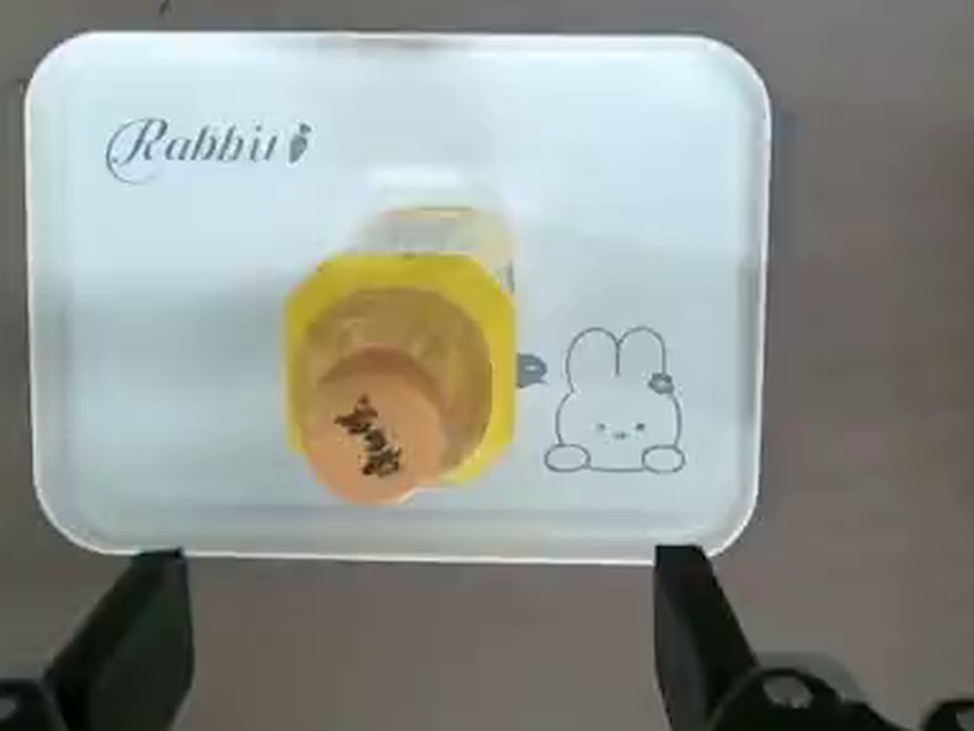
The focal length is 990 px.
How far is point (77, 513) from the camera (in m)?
0.423
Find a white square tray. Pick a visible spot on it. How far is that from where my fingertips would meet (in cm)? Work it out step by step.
Where the fingertips would meet: pixel (428, 569), depth: about 15.6 cm
White square tray: pixel (206, 168), depth: about 41.3 cm
Ahead = object depth - fingertip depth = 41.3 - 15.6 = 25.7 cm
Right of the fingertips: about -10.7 cm
Down from the fingertips: about -7.8 cm
Distance = sqrt(ahead^2 + right^2 + down^2) = sqrt(25.7^2 + (-10.7)^2 + (-7.8)^2) = 28.9 cm
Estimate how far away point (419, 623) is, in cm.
42.8
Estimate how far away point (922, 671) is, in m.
0.426
